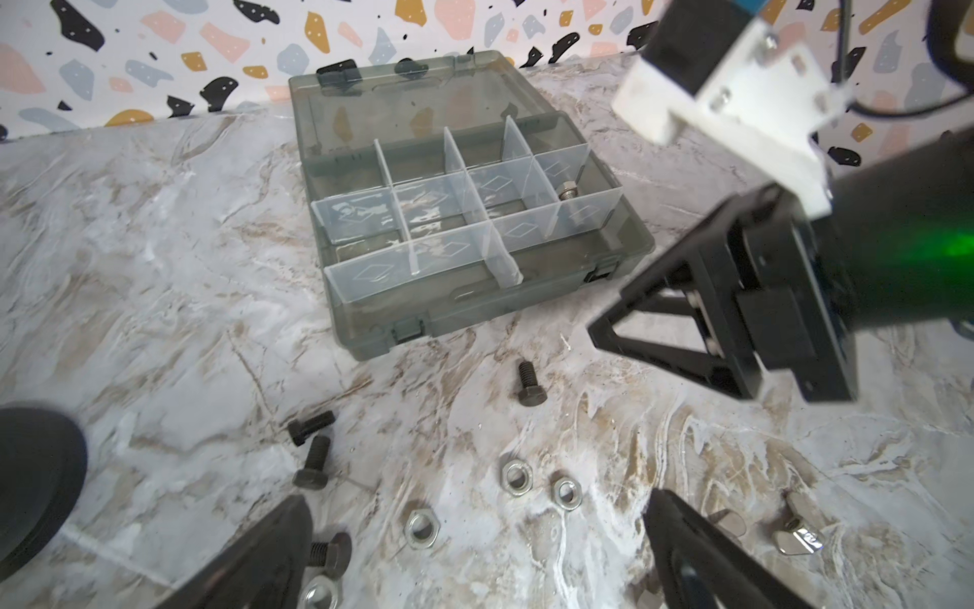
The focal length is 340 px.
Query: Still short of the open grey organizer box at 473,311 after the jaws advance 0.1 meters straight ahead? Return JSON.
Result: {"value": true}
